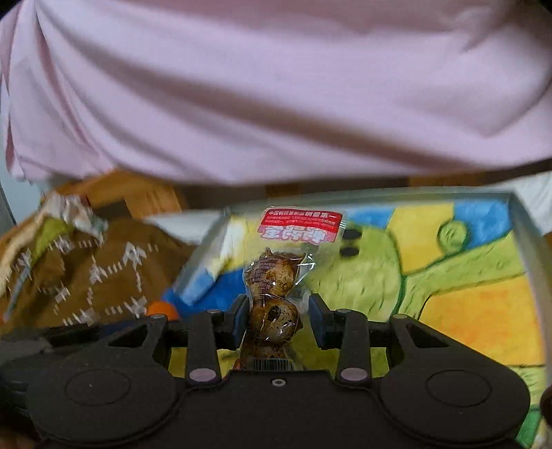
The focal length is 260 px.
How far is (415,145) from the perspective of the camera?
0.227 m

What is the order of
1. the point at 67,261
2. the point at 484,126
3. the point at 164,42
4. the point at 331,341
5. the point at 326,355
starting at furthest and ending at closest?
the point at 67,261, the point at 164,42, the point at 484,126, the point at 326,355, the point at 331,341

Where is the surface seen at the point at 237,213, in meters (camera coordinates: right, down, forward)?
(-0.055, -0.032, 0.332)

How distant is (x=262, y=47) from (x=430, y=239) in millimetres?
274

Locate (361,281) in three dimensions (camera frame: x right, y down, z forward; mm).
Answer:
(72, 38, 219)

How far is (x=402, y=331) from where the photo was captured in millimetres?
78

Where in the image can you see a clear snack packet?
(276,296)

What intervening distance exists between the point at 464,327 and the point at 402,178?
17.9cm

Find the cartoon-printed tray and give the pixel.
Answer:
[518,214]

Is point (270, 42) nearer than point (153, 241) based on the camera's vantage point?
Yes

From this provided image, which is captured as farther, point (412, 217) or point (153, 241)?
point (153, 241)

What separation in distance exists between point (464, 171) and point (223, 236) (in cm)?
30.2

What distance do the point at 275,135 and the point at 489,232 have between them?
9.72 inches

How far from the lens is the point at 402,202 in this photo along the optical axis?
250 mm

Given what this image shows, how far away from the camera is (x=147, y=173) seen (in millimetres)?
326

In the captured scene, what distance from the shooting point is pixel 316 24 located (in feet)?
0.718

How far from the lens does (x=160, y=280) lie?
10.98 inches

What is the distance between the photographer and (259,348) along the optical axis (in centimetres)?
12.6

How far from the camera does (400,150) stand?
0.236m
